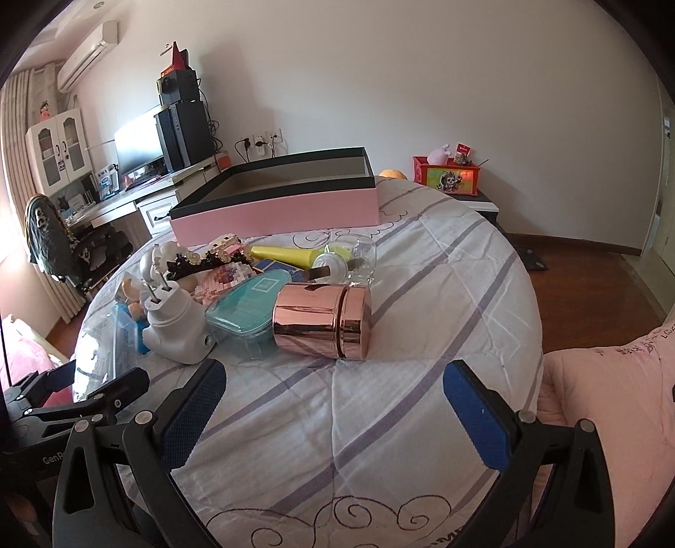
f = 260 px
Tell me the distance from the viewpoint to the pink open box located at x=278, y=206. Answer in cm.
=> roughly 29.0 centimetres
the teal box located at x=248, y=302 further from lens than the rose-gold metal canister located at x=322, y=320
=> yes
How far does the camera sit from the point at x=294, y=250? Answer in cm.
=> roughly 23.4 centimetres
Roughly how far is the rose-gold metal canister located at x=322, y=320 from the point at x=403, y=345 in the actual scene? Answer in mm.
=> roughly 57 millimetres
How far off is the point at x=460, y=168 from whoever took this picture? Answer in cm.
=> roughly 109.3 centimetres
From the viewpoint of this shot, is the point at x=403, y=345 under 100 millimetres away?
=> no
